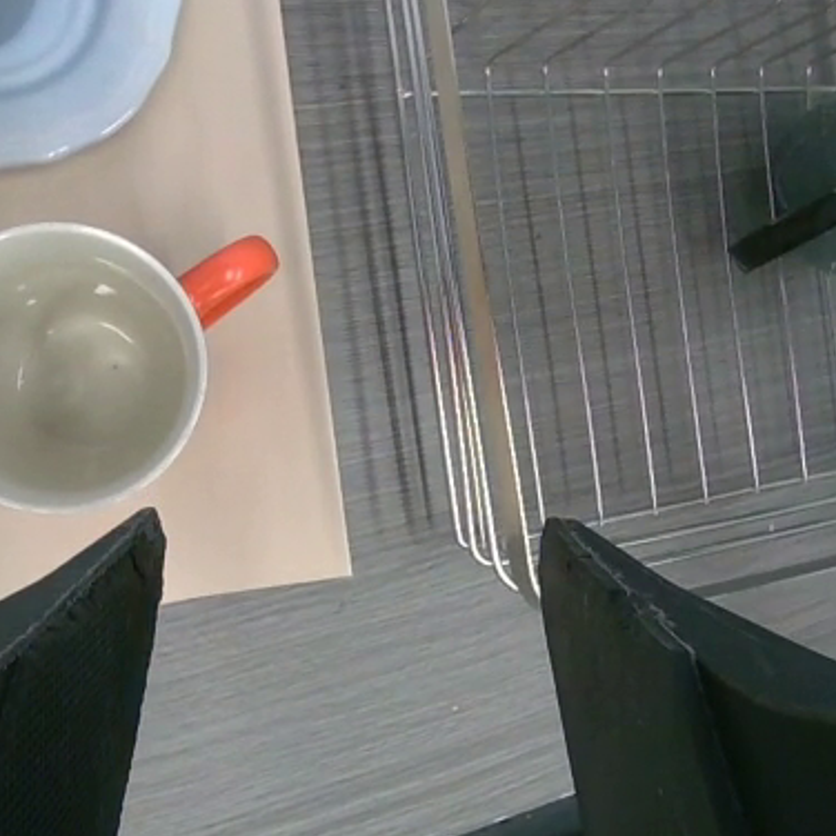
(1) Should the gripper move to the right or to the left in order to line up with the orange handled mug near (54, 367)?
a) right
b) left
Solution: b)
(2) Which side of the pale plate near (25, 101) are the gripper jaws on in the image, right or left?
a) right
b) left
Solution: a)
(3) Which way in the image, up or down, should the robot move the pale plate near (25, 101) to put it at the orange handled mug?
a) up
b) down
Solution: b)
